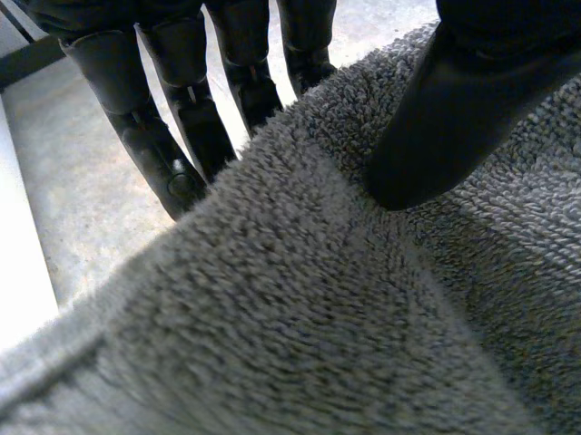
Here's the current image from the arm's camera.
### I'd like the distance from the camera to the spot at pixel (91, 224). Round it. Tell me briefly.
The range from the camera to the spot at pixel (91, 224) is 5 ft.

